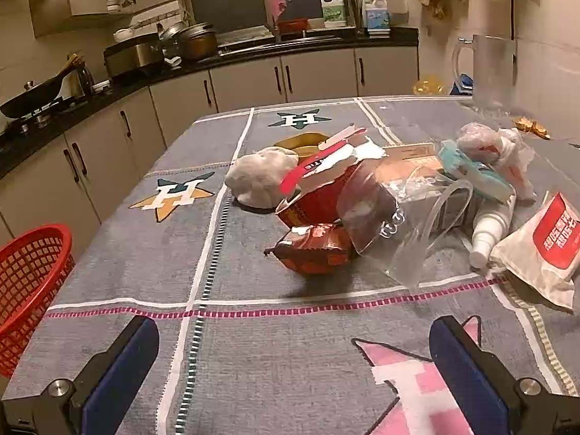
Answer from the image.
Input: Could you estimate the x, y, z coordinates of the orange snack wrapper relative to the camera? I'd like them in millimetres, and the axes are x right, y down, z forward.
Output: (11, 12, 184)
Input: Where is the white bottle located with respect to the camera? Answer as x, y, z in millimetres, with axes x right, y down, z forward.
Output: (138, 6, 196)
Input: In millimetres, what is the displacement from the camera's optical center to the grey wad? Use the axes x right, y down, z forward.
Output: (-31, -40, 275)
